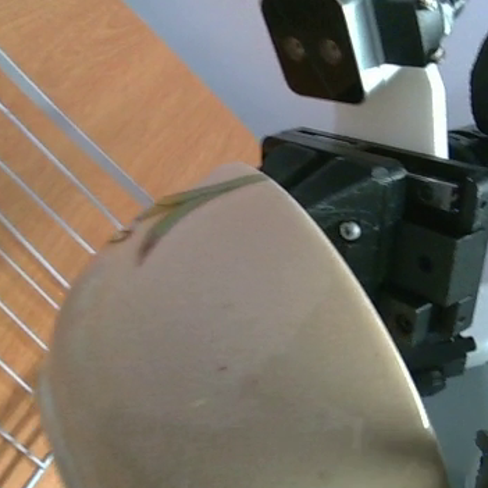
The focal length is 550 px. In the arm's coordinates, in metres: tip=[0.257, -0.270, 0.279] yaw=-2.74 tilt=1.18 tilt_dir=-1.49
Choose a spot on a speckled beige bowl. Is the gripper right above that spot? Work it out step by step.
Speckled beige bowl: pixel (248, 459)
Going straight down, the gripper lands at: (209, 463)
Offset right in the image ≈ 0.002 m
Offset up in the image ≈ 0.000 m
Image right, in the arm's axes = (cos(yaw), sin(yaw)) = (cos(-2.74), sin(-2.74)) = (-0.920, -0.391)
Image up, in the arm's axes = (-sin(yaw), cos(yaw)) = (0.391, -0.920)
Move = offset right × image right + offset up × image up = 0.002 × (-0.920, -0.391) + 0.000 × (0.391, -0.920) = (-0.002, -0.001) m
New position = tip + move = (0.257, -0.270) + (-0.002, -0.001) = (0.255, -0.271) m
Length of the move = √((-0.002)² + (-0.001)²) = 0.002 m
Lined up (within 0.02 m)? 0.002 < 0.02, so yes
